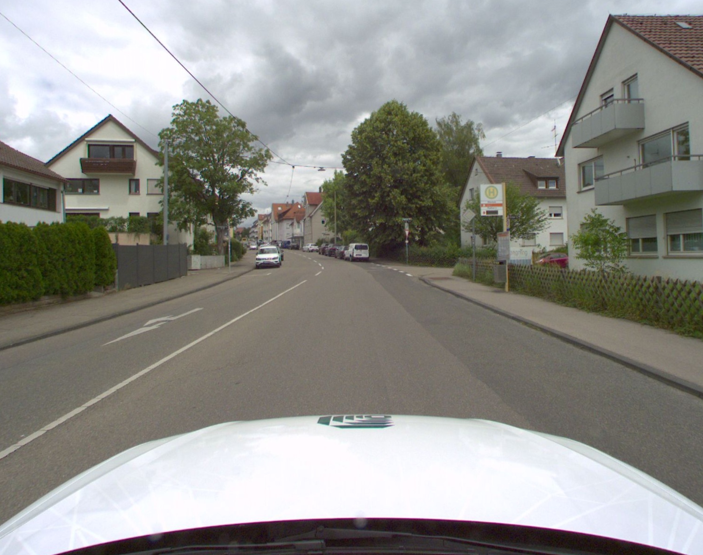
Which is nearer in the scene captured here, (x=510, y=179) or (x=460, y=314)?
(x=460, y=314)

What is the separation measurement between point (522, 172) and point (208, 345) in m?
47.6

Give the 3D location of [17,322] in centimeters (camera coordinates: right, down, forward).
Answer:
(-786, 103, 1067)

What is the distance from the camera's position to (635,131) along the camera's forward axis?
1741cm

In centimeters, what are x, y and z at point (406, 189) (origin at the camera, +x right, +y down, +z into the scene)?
(517, -826, 4221)

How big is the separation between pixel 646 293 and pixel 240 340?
7.47 metres

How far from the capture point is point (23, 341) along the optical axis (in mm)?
9071

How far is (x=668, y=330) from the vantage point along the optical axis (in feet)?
24.7

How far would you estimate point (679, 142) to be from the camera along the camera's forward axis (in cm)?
1819

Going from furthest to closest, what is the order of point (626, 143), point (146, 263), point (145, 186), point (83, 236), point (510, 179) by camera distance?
1. point (510, 179)
2. point (145, 186)
3. point (146, 263)
4. point (626, 143)
5. point (83, 236)

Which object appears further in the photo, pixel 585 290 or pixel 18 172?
pixel 18 172

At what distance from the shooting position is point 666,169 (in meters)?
14.4

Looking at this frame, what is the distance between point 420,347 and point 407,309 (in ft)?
13.6

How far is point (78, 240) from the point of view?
1495cm

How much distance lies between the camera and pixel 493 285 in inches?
639

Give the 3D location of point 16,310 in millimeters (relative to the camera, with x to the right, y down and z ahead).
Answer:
(-9275, 880, 12546)

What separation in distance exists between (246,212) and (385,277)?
1767 cm

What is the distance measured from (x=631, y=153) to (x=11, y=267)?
21.6 m

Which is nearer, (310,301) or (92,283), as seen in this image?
(310,301)

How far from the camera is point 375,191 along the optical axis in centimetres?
4283

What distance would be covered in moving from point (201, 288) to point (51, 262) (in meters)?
6.33

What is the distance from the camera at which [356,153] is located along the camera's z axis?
44.2m

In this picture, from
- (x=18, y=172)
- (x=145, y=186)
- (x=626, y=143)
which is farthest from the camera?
(x=145, y=186)
